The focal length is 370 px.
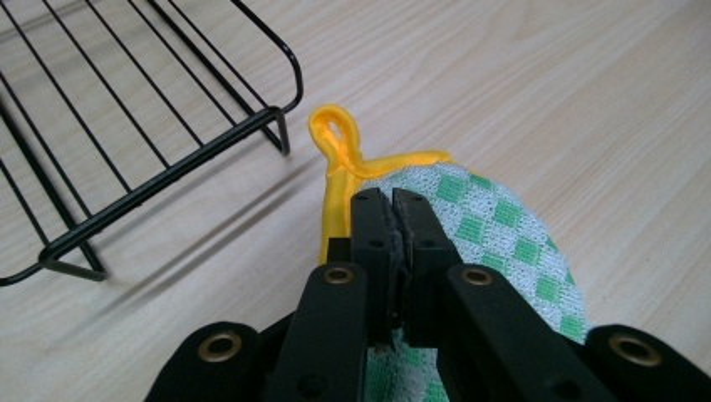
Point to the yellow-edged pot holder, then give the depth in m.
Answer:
[495, 235], 0.132 m

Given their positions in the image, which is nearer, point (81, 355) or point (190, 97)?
point (81, 355)

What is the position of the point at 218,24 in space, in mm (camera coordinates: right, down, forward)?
(-89, -115, 236)

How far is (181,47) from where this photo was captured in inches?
8.95

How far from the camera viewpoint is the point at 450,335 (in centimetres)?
7.5

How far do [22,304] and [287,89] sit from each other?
6.62 inches

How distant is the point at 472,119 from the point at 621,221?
0.099 meters

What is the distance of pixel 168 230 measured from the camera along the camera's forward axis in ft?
0.598

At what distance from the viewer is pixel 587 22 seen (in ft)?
0.839

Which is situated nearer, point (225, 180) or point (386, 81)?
point (225, 180)

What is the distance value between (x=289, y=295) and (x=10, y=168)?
0.163m

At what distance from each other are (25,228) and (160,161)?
72mm

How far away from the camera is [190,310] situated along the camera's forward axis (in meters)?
0.168

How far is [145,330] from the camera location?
0.536 feet

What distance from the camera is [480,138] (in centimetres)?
21.4

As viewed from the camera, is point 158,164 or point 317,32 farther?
point 317,32

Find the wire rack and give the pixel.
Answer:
(168, 171)

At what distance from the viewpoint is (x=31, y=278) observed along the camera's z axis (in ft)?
0.556

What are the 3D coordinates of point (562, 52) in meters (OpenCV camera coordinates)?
(0.139, -0.100, 0.243)
